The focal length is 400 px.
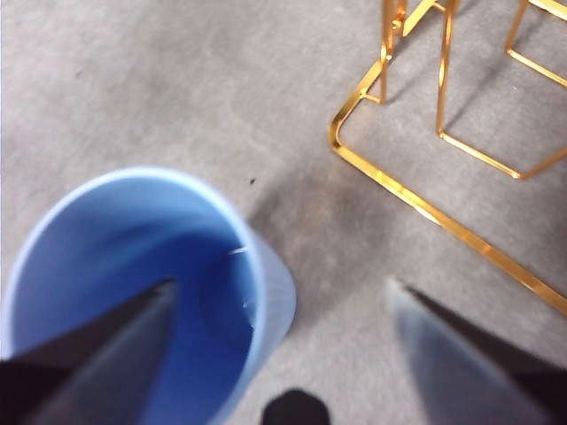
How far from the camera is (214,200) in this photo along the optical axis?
0.359 ft

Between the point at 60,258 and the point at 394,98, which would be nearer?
the point at 60,258

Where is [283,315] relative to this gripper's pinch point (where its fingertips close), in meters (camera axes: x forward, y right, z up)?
(0.026, -0.003, -0.016)

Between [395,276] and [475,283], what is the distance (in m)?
0.037

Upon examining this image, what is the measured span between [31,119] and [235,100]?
0.141 meters

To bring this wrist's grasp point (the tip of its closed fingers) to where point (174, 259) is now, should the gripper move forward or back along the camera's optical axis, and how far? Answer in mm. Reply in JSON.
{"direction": "forward", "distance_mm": 51}

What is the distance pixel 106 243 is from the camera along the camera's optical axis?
14.1 cm

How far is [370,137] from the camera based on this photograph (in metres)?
0.215

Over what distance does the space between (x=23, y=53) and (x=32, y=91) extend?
0.108 feet

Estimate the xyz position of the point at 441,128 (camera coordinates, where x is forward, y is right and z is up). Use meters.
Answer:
(0.208, 0.078, 0.043)

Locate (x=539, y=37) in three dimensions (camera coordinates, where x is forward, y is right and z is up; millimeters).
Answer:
(206, 128, 90)

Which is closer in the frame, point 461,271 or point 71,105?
point 461,271

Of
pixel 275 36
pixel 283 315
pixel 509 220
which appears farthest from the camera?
pixel 275 36

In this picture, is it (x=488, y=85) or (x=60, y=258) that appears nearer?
(x=60, y=258)

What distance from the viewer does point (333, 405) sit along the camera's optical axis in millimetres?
195

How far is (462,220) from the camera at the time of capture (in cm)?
19.8

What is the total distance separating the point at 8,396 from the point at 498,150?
0.211 meters

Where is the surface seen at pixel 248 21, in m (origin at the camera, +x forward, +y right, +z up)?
(0.244, -0.026, 0.115)

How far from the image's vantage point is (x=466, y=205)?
0.199m

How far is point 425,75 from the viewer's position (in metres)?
0.215

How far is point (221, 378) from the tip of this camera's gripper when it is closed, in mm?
61

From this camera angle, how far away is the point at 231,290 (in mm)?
213

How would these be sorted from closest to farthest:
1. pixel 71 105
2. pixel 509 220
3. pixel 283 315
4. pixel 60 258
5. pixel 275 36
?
pixel 60 258 < pixel 283 315 < pixel 509 220 < pixel 275 36 < pixel 71 105

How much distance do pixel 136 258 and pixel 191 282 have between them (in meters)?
0.054

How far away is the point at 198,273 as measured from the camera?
21.0 cm

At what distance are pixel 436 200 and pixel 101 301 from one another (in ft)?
0.519

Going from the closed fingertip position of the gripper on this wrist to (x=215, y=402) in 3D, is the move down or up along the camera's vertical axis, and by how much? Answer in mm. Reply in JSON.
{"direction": "down", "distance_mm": 34}
